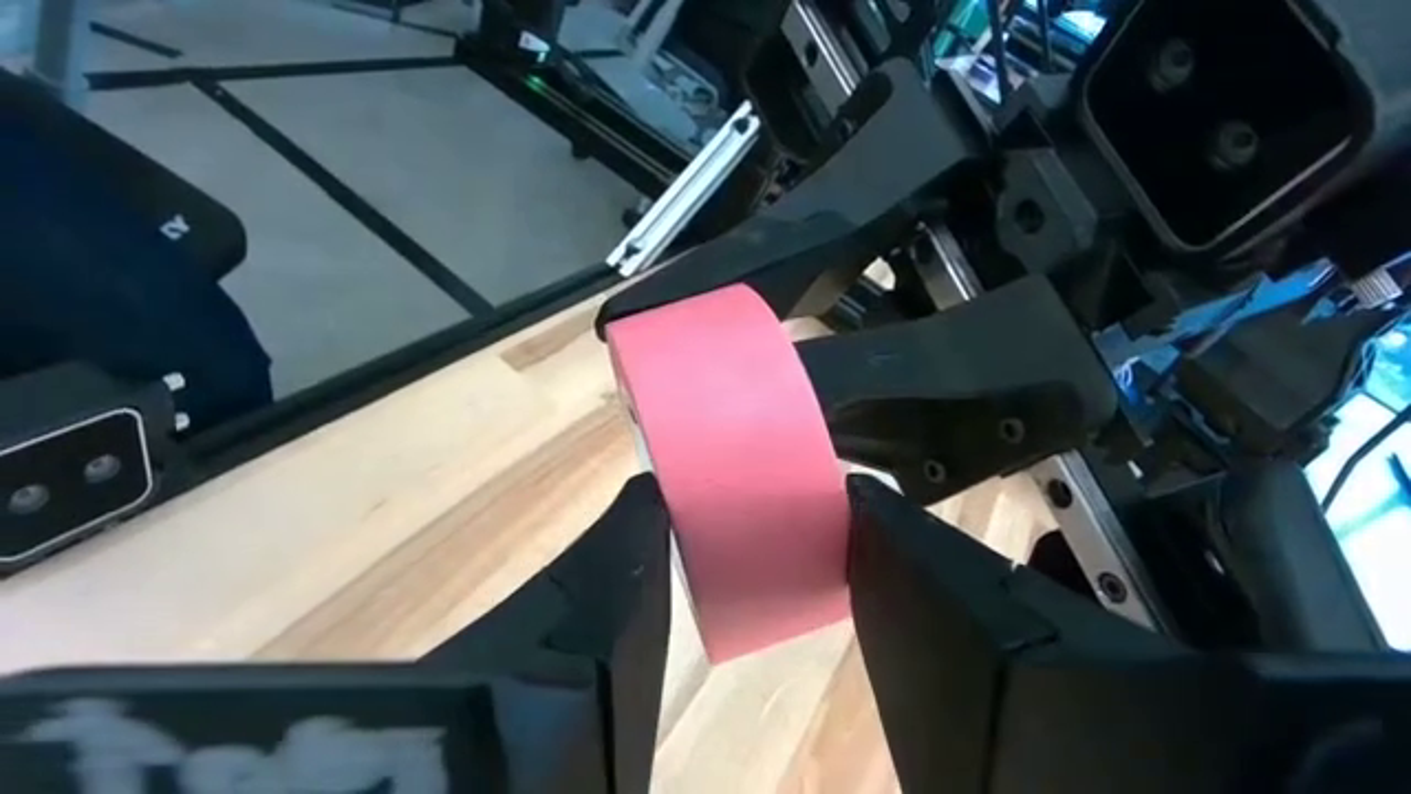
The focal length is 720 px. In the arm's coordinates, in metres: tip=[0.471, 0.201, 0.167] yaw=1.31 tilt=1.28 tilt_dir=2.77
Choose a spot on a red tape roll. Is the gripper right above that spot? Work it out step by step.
Red tape roll: at (713, 378)
Where the gripper would land: (771, 517)
Offset right in the picture: about -0.016 m
Offset up in the picture: about 0.009 m
Picture right, in the arm's axes = (cos(yaw), sin(yaw)) = (cos(1.31), sin(1.31)) = (0.258, 0.966)
Picture up, in the arm's axes = (-sin(yaw), cos(yaw)) = (-0.966, 0.258)
Move = offset right * picture right + offset up * picture up = -0.016 * (0.258, 0.966) + 0.009 * (-0.966, 0.258) = (-0.013, -0.013) m
Goal = tip + move = (0.471, 0.201) + (-0.013, -0.013) = (0.458, 0.188) m
Distance to move = sqrt((-0.013)^2 + (-0.013)^2) = 0.018 m
Lined up (within 0.02 m)? 0.018 < 0.02, so yes
